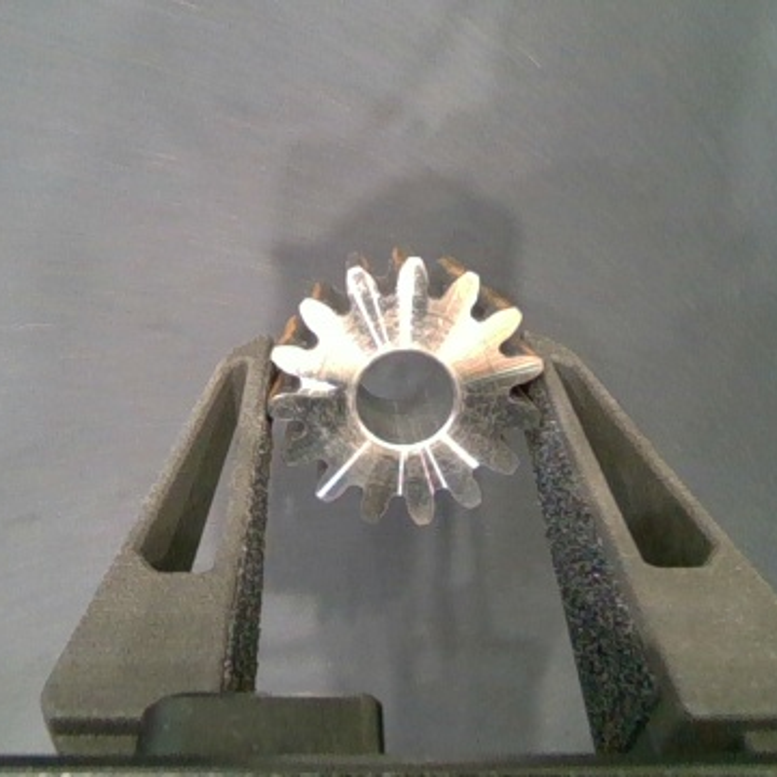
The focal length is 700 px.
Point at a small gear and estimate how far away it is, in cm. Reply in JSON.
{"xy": [350, 398], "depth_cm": 10.6}
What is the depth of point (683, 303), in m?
0.168
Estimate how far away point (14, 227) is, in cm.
17.6
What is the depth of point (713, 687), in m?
0.064
